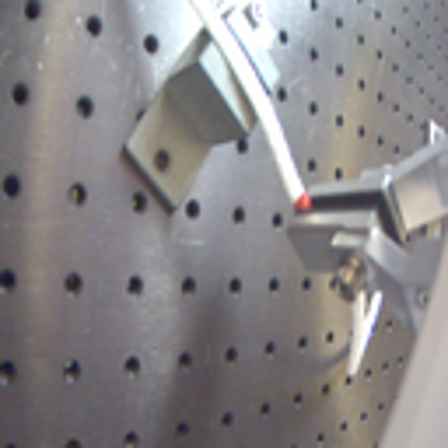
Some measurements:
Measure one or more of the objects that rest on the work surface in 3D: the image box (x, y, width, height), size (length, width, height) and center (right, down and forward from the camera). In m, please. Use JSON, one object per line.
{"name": "gray metal angle bracket", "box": [126, 32, 130, 178], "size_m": [0.044, 0.030, 0.029], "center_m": [-0.012, -0.030, 0.139]}

